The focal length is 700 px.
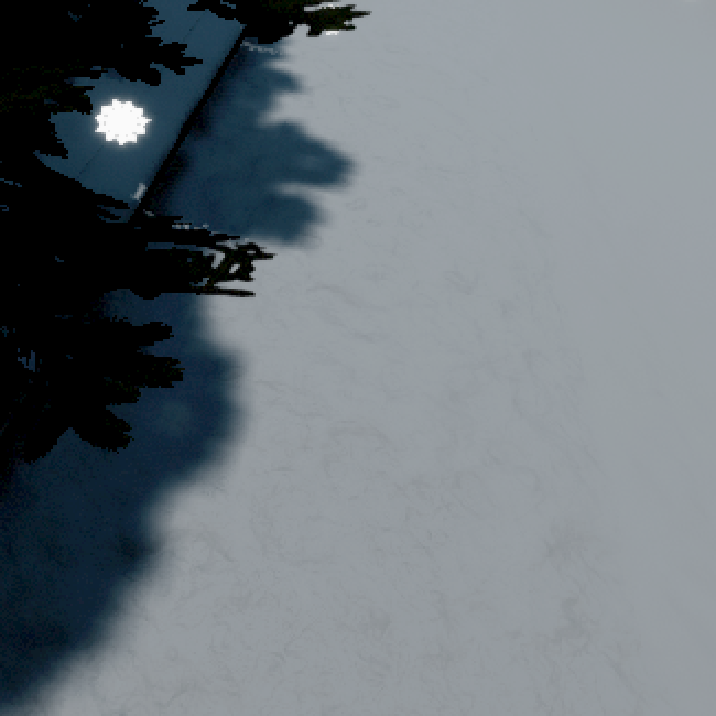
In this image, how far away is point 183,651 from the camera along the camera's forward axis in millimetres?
2354

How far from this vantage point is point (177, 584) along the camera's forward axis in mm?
2488

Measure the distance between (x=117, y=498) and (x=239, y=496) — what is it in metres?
0.44

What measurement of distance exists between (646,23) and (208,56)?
628 cm

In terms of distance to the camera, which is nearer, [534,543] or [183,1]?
[534,543]

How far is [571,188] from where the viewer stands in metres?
5.13

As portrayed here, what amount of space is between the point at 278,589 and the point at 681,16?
944 cm

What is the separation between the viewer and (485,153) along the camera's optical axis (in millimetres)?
5088

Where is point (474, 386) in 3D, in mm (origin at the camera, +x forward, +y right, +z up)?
(3454, 532, -102)

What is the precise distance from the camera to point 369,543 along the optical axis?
2.77 meters

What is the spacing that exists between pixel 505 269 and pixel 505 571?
185 cm

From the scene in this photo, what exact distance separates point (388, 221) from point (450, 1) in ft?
14.9

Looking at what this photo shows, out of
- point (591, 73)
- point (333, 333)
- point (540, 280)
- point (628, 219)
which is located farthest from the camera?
point (591, 73)

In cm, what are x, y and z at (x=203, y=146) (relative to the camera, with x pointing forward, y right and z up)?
(428, -99, 136)

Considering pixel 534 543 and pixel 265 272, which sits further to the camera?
pixel 265 272

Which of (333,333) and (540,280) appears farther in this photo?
(540,280)

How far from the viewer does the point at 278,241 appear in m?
3.81

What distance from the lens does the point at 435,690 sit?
2.51 meters

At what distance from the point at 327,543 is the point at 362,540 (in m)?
0.14

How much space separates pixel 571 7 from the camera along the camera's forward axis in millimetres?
8328

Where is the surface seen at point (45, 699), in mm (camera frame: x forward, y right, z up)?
(2182, -910, -954)

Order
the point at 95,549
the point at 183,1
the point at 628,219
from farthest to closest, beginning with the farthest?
the point at 183,1 → the point at 628,219 → the point at 95,549

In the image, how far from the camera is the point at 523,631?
273 centimetres
